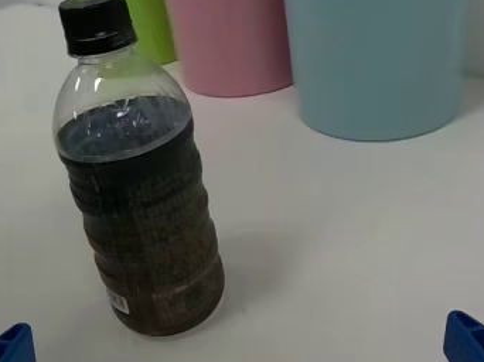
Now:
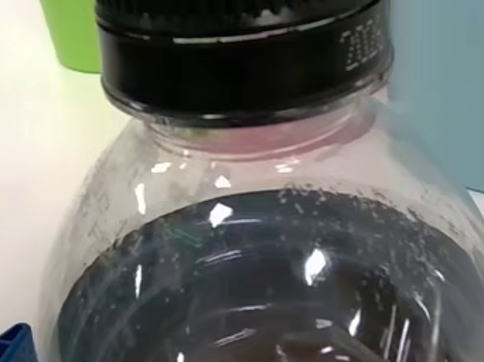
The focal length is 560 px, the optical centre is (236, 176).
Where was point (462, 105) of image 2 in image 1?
[319, 80]
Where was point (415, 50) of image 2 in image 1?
[296, 47]
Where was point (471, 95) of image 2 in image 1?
[323, 73]
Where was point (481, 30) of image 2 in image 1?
[321, 34]
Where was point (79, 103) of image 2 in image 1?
hidden
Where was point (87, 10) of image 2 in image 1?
hidden
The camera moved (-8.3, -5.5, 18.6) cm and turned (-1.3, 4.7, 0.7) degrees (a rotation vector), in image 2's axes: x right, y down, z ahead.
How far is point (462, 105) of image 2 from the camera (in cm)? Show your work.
In image 1: (319, 80)
Lens distortion: small
Corrected for the turn = (319, 80) rotated by (1.3, -4.7, -0.7) degrees = (272, 67)
Parallax in x = 272 - 462 = -190 px
Pixels from centre = 272 - 236 = 36 px
Depth = (focal length * move right - pixels from centre * move ahead) / parallax = (560 * (-8.3) - 36 * 18.6) / (-190) = (-4648 - 669.6) / (-190) = -5317.6 / (-190) = 28.0 cm
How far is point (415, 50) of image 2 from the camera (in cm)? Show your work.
In image 1: (296, 47)
Lens distortion: small
Corrected for the turn = (296, 47) rotated by (1.3, -4.7, -0.7) degrees = (248, 34)
Parallax in x = 248 - 415 = -167 px
Pixels from centre = 248 - 236 = 12 px
Depth = (focal length * move right - pixels from centre * move ahead) / parallax = (560 * (-8.3) - 12 * 18.6) / (-167) = (-4648 - 223.2) / (-167) = -4871.2 / (-167) = 29.2 cm
